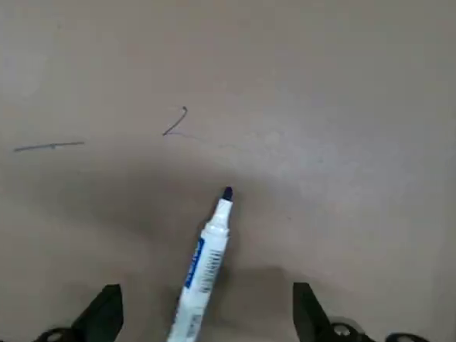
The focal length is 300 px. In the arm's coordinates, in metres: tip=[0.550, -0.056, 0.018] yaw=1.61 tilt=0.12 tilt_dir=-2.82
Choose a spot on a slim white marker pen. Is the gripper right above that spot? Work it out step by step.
Slim white marker pen: at (199, 292)
Going straight down, the gripper lands at: (211, 282)
Offset right in the picture ≈ -0.007 m
Offset up in the picture ≈ -0.005 m
Picture right, in the arm's axes = (cos(yaw), sin(yaw)) = (cos(1.61), sin(1.61)) = (-0.039, 0.999)
Picture up, in the arm's axes = (-sin(yaw), cos(yaw)) = (-0.999, -0.039)
Move = offset right × picture right + offset up × picture up = -0.007 × (-0.039, 0.999) + (-0.005) × (-0.999, -0.039) = (0.005, -0.007) m
New position = tip + move = (0.550, -0.056) + (0.005, -0.007) = (0.555, -0.063) m
Distance to move = √(0.005² + (-0.007)²) = 0.009 m
Lined up (within 0.02 m)? 0.009 < 0.02, so yes
